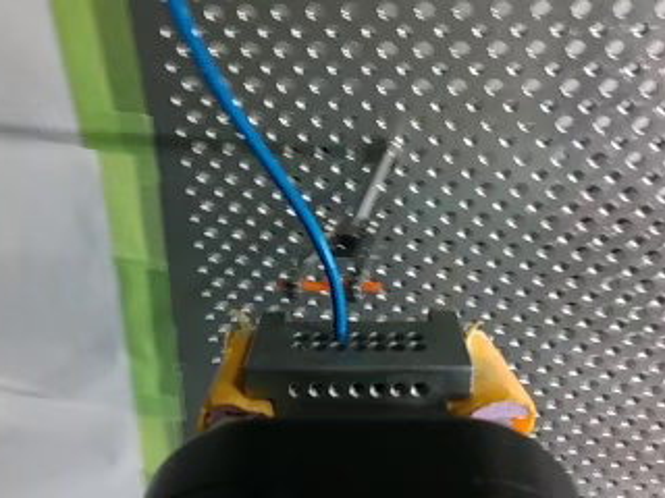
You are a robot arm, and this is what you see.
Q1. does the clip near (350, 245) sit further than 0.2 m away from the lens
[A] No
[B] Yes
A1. [B] Yes

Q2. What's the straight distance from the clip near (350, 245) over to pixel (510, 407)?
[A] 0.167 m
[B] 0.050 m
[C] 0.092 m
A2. [A] 0.167 m

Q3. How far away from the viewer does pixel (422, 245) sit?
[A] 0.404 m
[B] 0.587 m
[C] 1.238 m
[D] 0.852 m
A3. [A] 0.404 m

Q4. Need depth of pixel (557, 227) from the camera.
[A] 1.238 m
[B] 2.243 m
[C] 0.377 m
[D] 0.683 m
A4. [C] 0.377 m

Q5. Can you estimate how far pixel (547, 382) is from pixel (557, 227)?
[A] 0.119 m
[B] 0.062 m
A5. [A] 0.119 m

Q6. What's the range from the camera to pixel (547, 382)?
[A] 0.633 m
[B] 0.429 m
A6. [B] 0.429 m

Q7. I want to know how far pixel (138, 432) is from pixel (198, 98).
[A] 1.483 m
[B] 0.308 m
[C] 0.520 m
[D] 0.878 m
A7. [B] 0.308 m

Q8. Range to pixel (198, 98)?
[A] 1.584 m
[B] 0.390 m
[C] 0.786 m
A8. [B] 0.390 m

